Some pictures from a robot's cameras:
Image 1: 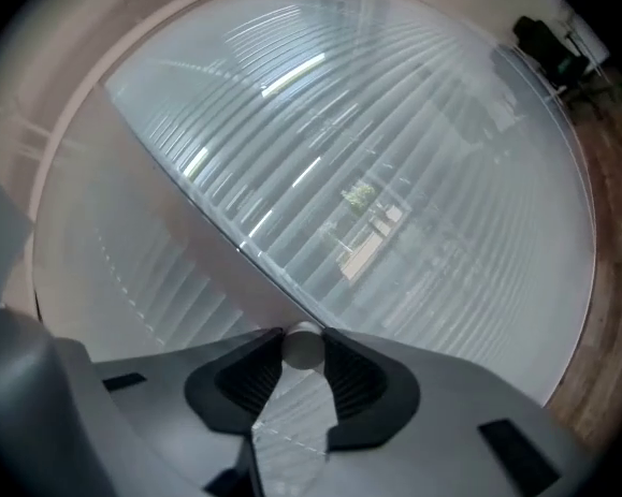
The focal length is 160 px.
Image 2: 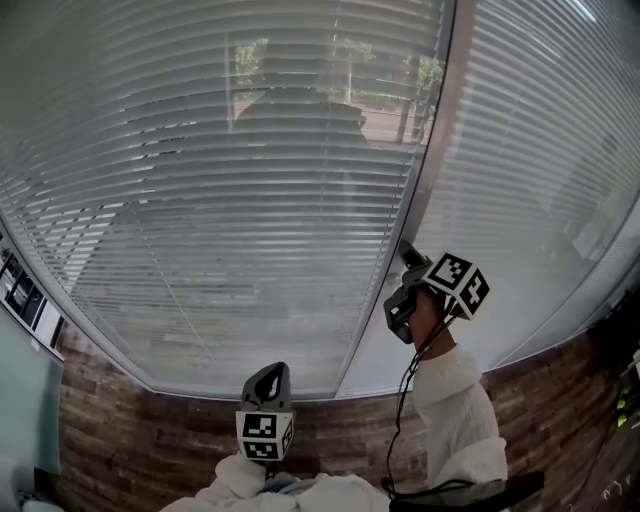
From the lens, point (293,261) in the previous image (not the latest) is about 13.8 cm away.
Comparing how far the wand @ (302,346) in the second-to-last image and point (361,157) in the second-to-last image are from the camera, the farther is point (361,157) in the second-to-last image.
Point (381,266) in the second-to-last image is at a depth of 13.8 cm.
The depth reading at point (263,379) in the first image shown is 8.3 cm.
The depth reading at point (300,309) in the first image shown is 11.6 cm.
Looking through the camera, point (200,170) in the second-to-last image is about 14.2 cm away.
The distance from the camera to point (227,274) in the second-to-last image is 10.6 cm.
